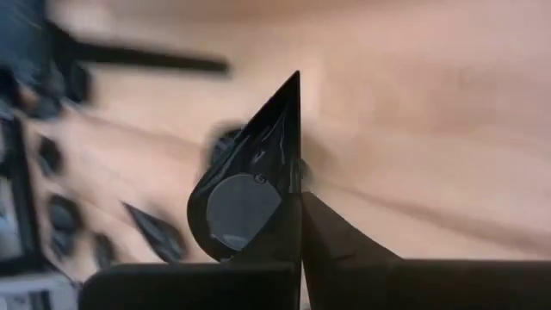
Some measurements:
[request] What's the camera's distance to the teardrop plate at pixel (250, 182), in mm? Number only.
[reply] 129
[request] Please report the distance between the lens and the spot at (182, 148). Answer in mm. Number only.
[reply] 293
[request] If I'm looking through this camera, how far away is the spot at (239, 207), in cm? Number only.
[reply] 13.2
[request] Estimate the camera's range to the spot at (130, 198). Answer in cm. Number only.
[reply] 36.7
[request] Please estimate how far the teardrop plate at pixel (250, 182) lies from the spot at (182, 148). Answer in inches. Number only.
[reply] 7.3
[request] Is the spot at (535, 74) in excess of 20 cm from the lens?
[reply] No
